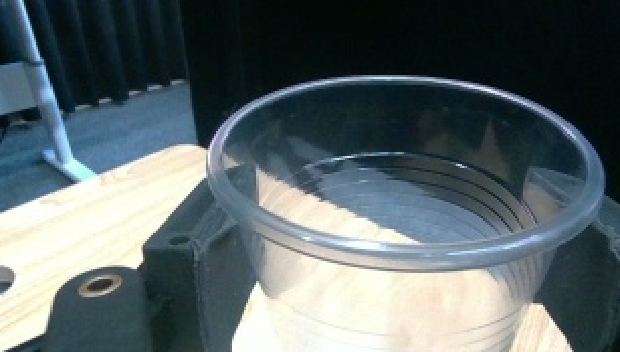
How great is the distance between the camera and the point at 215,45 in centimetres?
138.3

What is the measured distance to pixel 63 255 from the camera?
1.188 feet

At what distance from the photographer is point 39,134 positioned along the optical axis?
1890 millimetres

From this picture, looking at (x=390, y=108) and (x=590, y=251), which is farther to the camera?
(x=390, y=108)

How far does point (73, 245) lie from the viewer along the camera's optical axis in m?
0.374

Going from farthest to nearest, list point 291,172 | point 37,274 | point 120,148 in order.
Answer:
point 120,148, point 37,274, point 291,172

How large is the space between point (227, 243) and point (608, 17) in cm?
98.7

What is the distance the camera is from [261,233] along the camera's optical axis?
67 millimetres

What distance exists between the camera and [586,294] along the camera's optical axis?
0.244 feet

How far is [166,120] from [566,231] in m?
2.095

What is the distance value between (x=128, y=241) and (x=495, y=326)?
0.357 m

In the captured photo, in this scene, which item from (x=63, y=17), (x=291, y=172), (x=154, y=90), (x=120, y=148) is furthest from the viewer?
(x=154, y=90)

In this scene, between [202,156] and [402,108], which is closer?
[402,108]

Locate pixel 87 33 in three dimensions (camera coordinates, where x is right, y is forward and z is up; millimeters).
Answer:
(-991, 2069, 639)

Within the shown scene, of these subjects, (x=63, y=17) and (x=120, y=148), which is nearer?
(x=120, y=148)

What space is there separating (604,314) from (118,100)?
2.382 metres

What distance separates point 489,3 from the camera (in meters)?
0.948

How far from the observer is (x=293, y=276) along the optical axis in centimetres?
7.0

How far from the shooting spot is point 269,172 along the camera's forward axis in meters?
0.106

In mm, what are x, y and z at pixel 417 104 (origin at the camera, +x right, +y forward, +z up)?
(30, 122, 20)

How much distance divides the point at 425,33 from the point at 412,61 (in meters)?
0.080

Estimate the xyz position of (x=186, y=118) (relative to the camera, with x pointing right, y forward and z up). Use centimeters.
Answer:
(-55.6, 206.6, 26.2)

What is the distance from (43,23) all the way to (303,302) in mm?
2215
